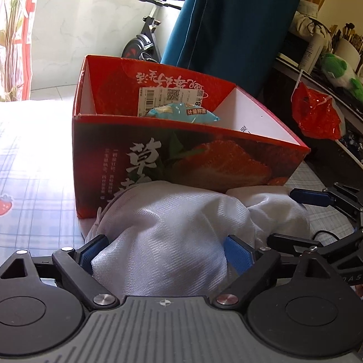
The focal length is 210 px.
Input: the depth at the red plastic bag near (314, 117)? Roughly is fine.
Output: Roughly 44 cm from the viewpoint.
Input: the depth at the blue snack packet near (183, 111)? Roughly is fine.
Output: Roughly 33 cm from the viewpoint.
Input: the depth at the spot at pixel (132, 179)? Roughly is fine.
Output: Roughly 19 cm from the viewpoint.
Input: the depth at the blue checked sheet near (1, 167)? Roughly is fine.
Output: Roughly 22 cm from the viewpoint.
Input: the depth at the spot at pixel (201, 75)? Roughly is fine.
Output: Roughly 37 cm from the viewpoint.
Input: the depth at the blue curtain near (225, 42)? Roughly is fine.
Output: Roughly 44 cm from the viewpoint.
